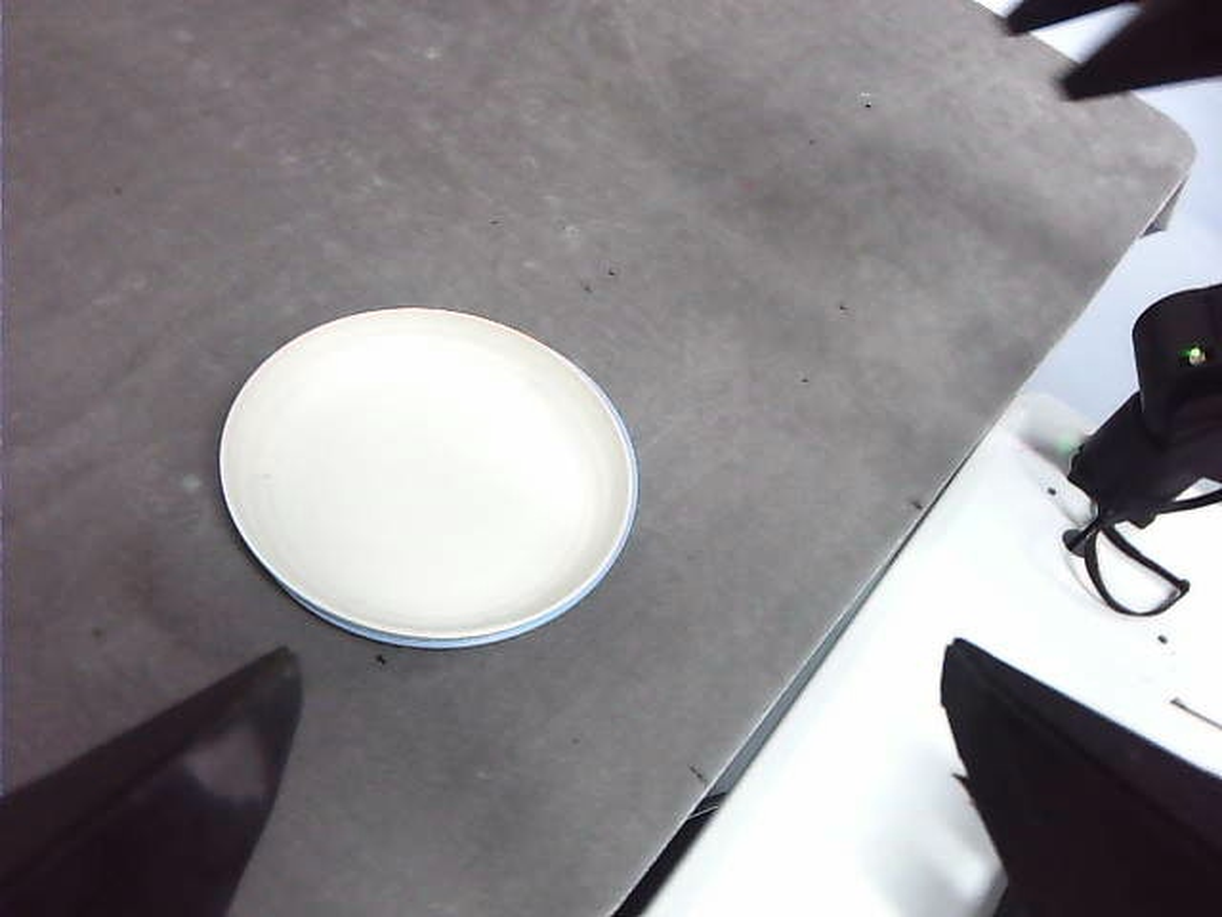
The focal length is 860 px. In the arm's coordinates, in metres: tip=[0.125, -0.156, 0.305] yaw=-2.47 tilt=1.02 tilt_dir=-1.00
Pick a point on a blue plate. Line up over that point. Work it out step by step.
Blue plate: pixel (461, 640)
Going straight down, the gripper lands: below the image
Error right in the image ≈ -0.037 m
Error up in the image ≈ 0.133 m
Image right, in the arm's axes = (cos(yaw), sin(yaw)) = (cos(-2.47), sin(-2.47)) = (-0.783, -0.622)
Image up, in the arm's axes = (-sin(yaw), cos(yaw)) = (0.622, -0.783)
Move = error right * image right + error up * image up = -0.037 * (-0.783, -0.622) + 0.133 * (0.622, -0.783) = (0.112, -0.081) m
Goal = tip + move = (0.125, -0.156) + (0.112, -0.081) = (0.237, -0.237) m
Distance to move = sqrt(0.112^2 + (-0.081)^2) = 0.138 m
Already lined up (within 0.02 m)? 0.138 >= 0.02, so no
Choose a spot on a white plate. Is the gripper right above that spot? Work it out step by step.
White plate: pixel (426, 469)
Going straight down, the gripper lands: below the image
Error right in the image ≈ -0.066 m
Error up in the image ≈ 0.232 m
Image right, in the arm's axes = (cos(yaw), sin(yaw)) = (cos(-2.47), sin(-2.47)) = (-0.783, -0.622)
Image up, in the arm's axes = (-sin(yaw), cos(yaw)) = (0.622, -0.783)
Move = error right * image right + error up * image up = -0.066 * (-0.783, -0.622) + 0.232 * (0.622, -0.783) = (0.196, -0.141) m
Goal = tip + move = (0.125, -0.156) + (0.196, -0.141) = (0.321, -0.297) m
Distance to move = sqrt(0.196^2 + (-0.141)^2) = 0.241 m
Lined up (within 0.02 m)? 0.241 >= 0.02, so no
